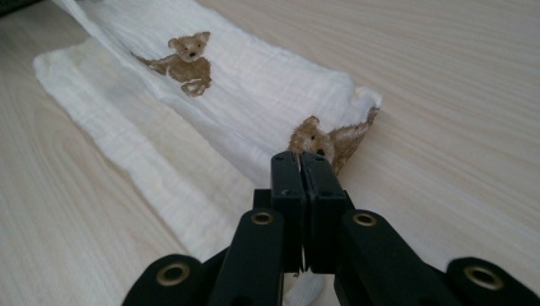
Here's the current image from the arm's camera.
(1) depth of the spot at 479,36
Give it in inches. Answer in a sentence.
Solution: The spot at 479,36 appears at a camera distance of 9 inches.
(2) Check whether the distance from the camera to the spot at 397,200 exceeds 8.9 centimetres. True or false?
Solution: true
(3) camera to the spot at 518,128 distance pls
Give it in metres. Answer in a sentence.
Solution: From the viewpoint of this photo, the spot at 518,128 is 0.18 metres away.
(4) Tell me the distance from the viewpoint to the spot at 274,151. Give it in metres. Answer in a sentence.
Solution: Looking through the camera, the spot at 274,151 is about 0.18 metres away.
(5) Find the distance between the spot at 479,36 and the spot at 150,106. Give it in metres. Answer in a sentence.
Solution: The direct distance between the spot at 479,36 and the spot at 150,106 works out to 0.28 metres.
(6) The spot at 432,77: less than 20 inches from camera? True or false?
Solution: true
